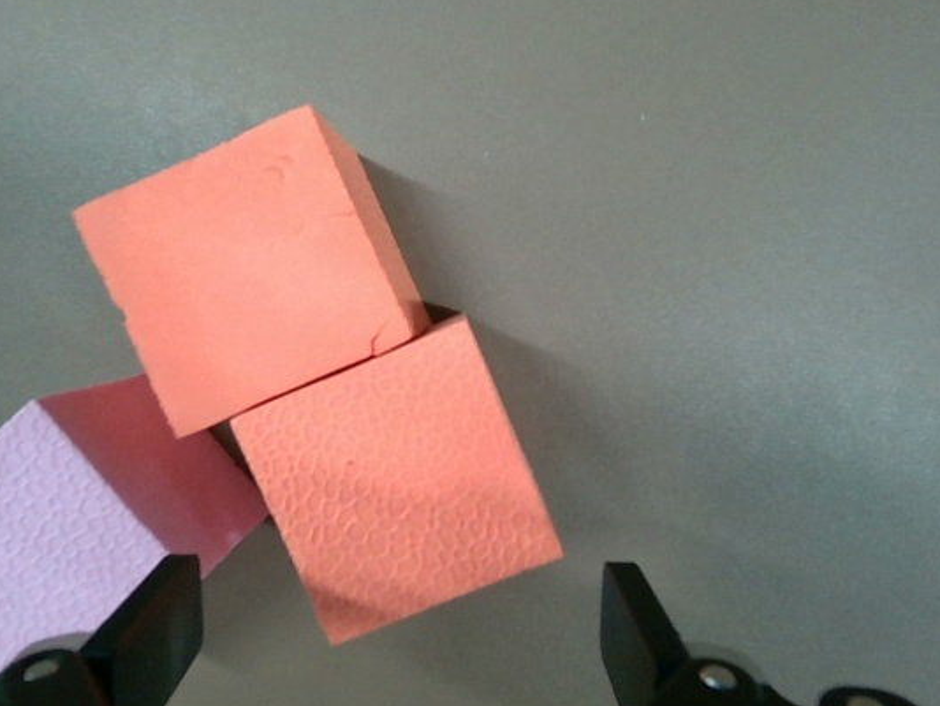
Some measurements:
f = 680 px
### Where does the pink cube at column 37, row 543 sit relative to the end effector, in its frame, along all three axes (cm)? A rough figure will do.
To land the fingertips on the pink cube at column 37, row 543, translate the gripper 9 centimeters to the left, 1 centimeter up and 0 centimeters back.

